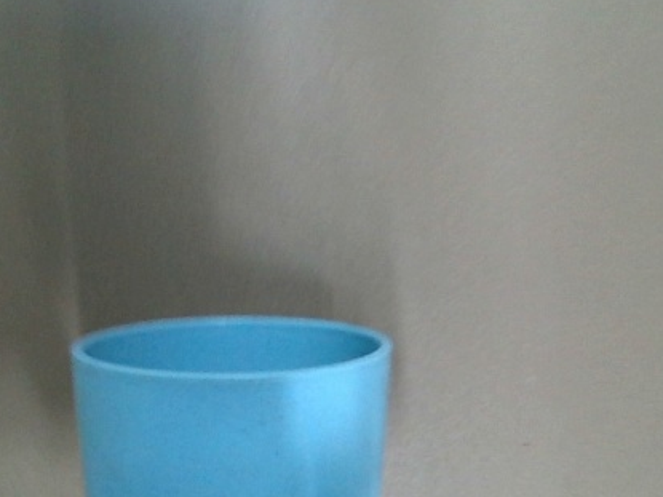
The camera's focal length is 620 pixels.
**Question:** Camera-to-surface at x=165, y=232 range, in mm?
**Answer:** 192 millimetres

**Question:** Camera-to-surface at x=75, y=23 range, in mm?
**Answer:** 191 millimetres

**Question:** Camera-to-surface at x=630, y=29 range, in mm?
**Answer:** 224 millimetres

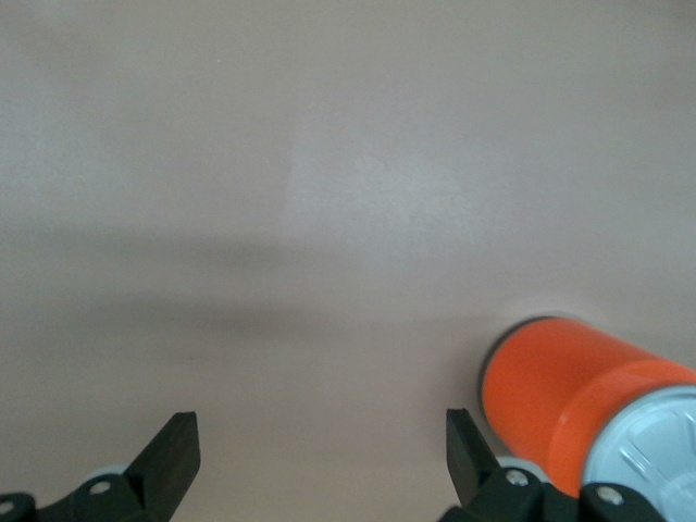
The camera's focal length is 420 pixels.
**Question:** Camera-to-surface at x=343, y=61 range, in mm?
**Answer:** 481 millimetres

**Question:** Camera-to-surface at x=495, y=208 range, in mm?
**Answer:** 513 millimetres

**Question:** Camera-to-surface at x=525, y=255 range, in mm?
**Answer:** 522 millimetres

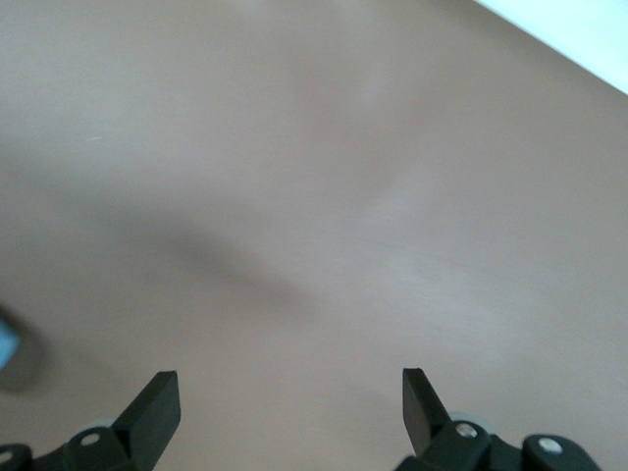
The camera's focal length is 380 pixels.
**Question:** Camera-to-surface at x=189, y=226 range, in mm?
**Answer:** 342 millimetres

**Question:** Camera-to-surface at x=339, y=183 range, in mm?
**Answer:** 351 millimetres

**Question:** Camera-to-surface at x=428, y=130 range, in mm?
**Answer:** 356 millimetres

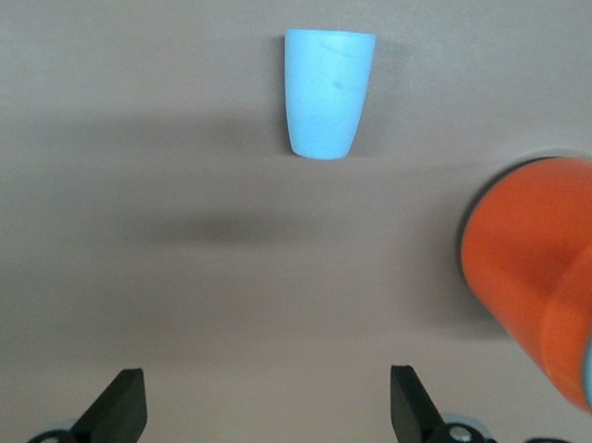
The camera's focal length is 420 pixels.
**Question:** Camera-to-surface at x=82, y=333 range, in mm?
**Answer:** 495 millimetres

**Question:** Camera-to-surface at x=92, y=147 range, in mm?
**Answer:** 423 millimetres

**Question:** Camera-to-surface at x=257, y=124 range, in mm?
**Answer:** 413 millimetres

